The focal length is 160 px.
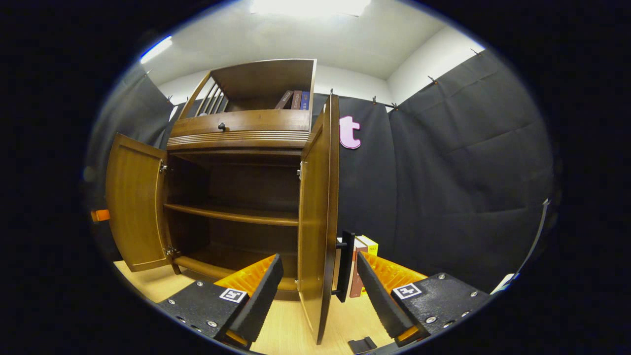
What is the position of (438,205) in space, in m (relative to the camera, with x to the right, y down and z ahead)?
(0.706, 0.159, 0.706)

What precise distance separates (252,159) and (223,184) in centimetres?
35.2

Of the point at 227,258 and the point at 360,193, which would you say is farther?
the point at 360,193

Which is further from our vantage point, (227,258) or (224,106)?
(224,106)

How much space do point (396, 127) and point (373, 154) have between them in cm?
38.7

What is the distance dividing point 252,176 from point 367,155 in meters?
0.783

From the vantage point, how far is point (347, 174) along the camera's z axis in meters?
1.049

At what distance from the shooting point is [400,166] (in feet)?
3.499

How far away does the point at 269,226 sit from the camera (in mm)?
783

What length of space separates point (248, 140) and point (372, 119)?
3.450 ft

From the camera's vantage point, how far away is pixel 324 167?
18.8cm

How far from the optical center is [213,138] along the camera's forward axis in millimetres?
436

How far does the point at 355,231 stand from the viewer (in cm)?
99.7

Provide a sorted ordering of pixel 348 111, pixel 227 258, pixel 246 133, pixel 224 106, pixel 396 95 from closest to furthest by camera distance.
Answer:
pixel 246 133
pixel 227 258
pixel 224 106
pixel 348 111
pixel 396 95

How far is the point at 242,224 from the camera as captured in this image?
773 millimetres

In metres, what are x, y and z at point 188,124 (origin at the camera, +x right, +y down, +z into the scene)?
(-0.510, -0.254, 0.434)

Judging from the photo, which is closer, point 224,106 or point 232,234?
point 232,234

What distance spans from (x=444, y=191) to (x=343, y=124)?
85.5cm

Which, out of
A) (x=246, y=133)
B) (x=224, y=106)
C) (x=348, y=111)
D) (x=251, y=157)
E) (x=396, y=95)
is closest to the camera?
(x=246, y=133)

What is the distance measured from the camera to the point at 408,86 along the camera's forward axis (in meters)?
1.370

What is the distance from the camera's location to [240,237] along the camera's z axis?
761 millimetres

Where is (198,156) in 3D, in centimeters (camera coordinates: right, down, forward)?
(-46.1, -11.0, 48.5)

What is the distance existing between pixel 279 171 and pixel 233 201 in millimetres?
314
